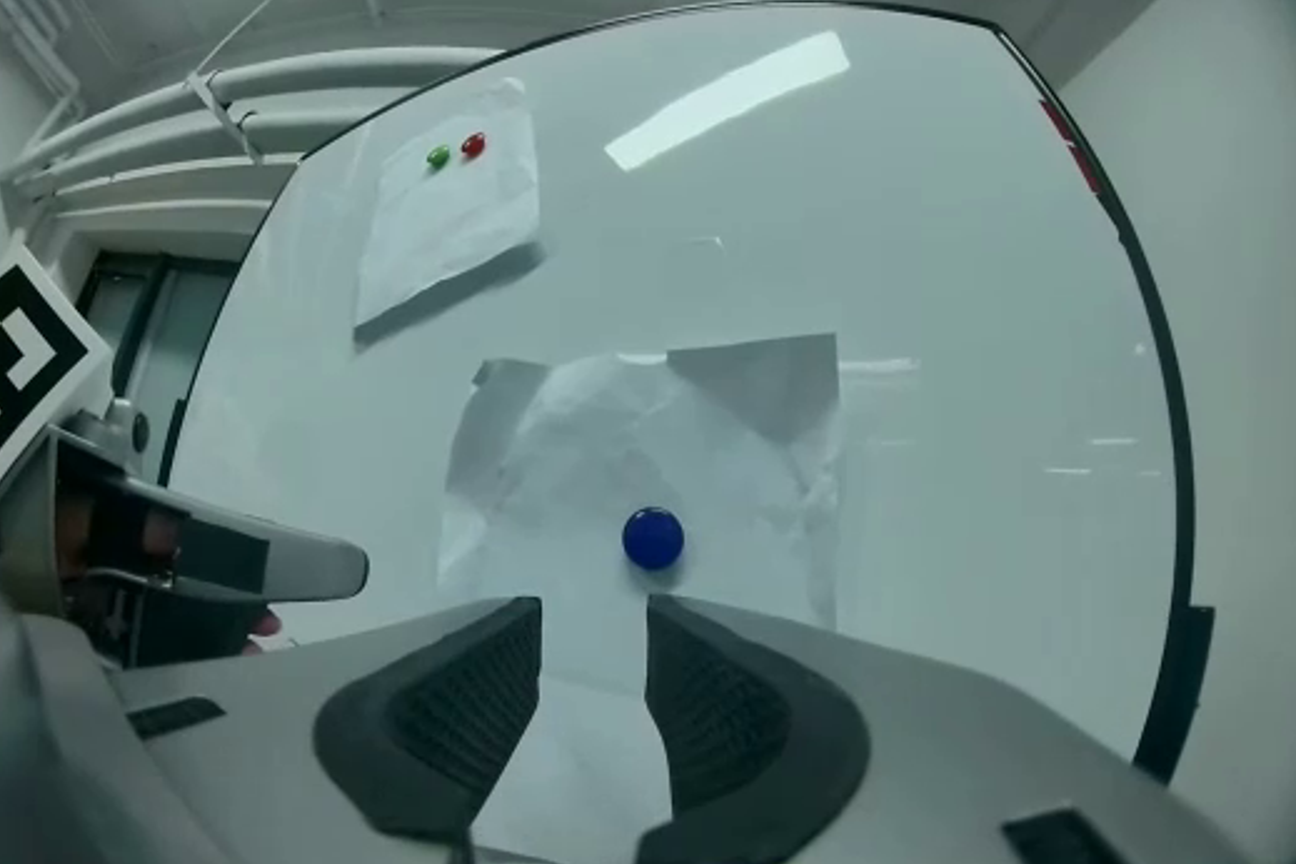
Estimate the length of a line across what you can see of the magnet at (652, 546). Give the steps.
True span: about 3.0 cm
Edge pixels: (652, 508), (652, 570)
Span in the image = 570 - 508 = 62 px
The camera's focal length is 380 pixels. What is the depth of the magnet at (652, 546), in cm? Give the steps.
Distance from the camera = focal length * true span / span in the image = 380 * 3.0 / 62 = 18.4 cm
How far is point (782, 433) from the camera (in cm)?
17.0
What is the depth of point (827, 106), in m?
0.217
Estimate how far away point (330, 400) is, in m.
0.298
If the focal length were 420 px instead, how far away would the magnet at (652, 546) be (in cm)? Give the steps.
Distance from the camera = focal length * true span / span in the image = 420 * 3.0 / 62 = 20.3 cm
